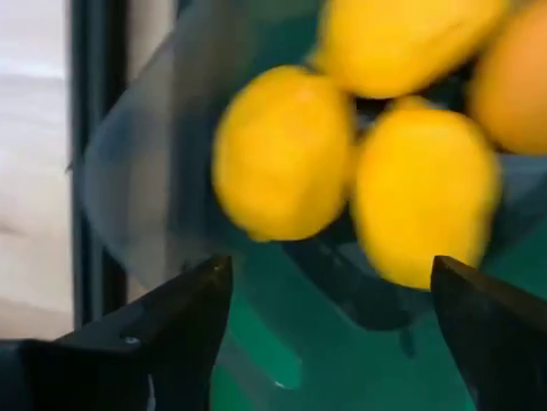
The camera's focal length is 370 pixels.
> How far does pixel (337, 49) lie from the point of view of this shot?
5.0in
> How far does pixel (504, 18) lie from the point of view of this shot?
4.2in
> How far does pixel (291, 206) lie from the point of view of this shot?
5.3in
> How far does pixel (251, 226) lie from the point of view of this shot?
5.6in
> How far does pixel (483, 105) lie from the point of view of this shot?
4.4in
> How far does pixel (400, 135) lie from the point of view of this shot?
4.8in
